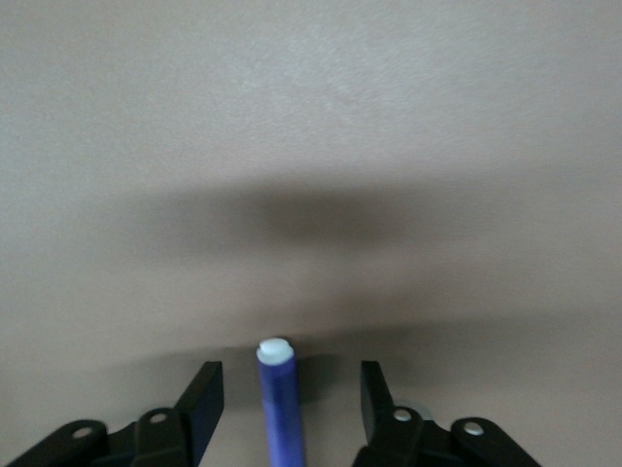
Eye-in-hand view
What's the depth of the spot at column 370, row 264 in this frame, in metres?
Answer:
0.154 m
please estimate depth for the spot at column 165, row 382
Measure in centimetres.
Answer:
16.9 cm
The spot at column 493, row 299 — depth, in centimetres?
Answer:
15.5 cm
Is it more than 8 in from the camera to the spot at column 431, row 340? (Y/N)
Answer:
N
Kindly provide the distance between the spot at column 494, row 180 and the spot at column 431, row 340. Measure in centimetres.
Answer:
7.0 cm
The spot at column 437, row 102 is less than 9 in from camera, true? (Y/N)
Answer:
Y
